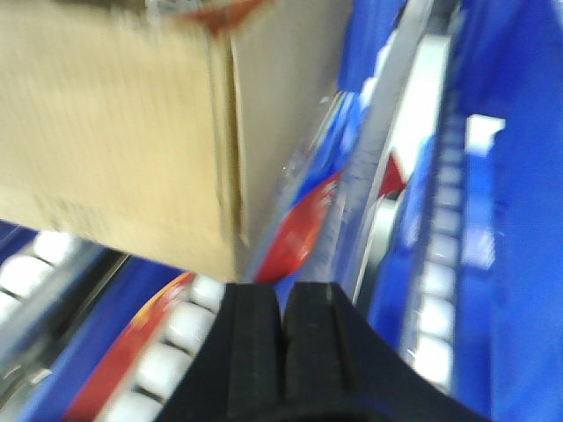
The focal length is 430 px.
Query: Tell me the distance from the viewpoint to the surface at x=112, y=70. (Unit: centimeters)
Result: 21.6
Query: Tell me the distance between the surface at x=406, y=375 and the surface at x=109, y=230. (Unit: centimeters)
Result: 26.2
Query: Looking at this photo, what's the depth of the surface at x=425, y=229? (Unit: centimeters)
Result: 41.4
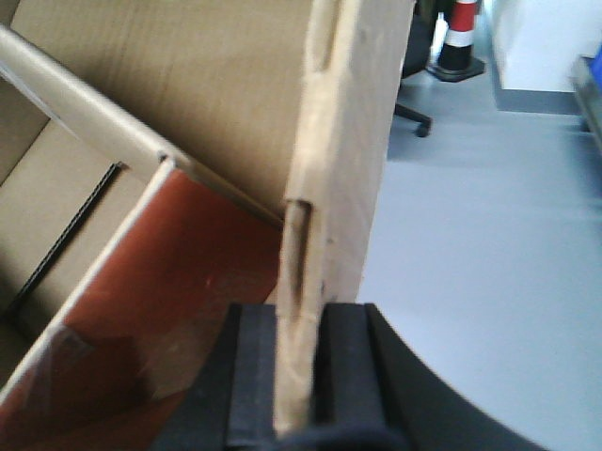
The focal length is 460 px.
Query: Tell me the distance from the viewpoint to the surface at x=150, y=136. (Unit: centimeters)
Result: 18.0
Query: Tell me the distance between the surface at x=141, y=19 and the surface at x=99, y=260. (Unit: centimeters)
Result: 22.9
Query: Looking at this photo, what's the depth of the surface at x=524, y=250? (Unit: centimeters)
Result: 115.2
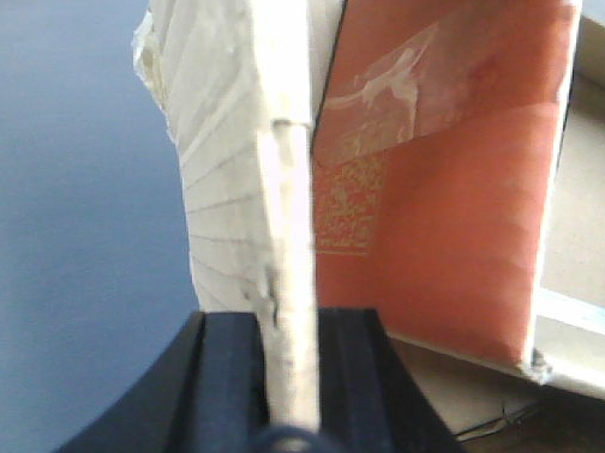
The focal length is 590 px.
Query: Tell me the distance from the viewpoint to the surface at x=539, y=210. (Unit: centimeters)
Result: 14.6
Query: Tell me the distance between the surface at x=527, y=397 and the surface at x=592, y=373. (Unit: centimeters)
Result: 13.4
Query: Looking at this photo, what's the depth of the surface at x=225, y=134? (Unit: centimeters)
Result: 10.6
